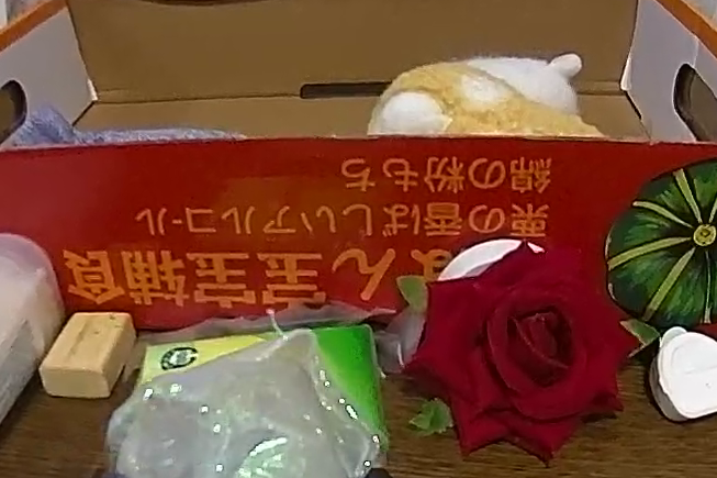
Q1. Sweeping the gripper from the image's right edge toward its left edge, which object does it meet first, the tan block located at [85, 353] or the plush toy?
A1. The plush toy

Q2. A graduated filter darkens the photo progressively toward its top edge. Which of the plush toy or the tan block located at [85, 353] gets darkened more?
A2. The plush toy

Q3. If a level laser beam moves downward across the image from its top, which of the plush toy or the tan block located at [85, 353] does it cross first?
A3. The plush toy

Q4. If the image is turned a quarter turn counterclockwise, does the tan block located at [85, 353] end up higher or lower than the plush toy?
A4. Lower

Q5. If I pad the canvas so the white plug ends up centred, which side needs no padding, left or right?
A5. Left

